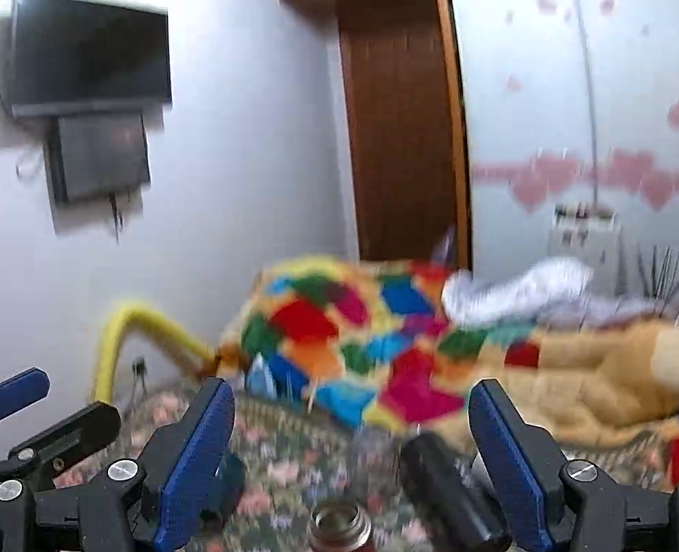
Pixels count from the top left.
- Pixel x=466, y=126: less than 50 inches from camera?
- no
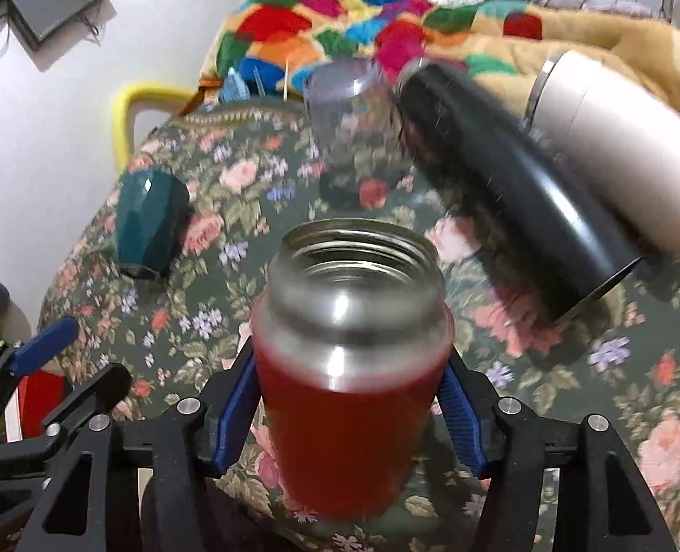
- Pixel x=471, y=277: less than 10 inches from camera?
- yes
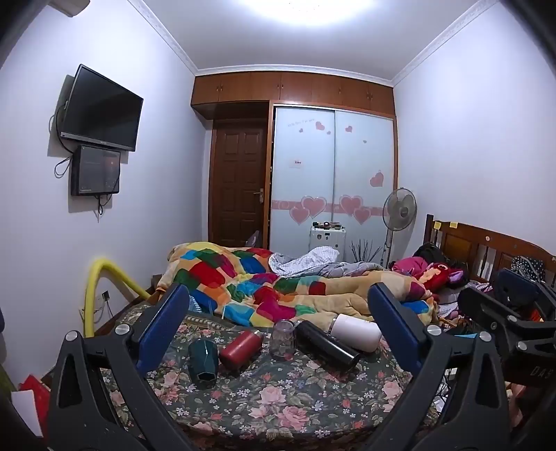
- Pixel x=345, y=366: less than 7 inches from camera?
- no
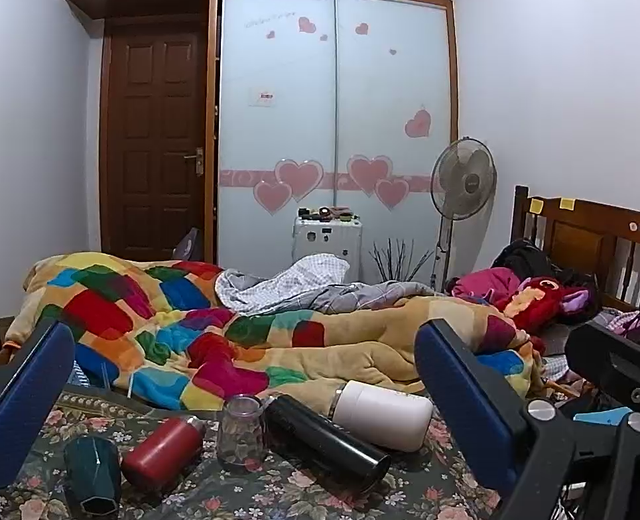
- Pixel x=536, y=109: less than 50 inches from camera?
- no
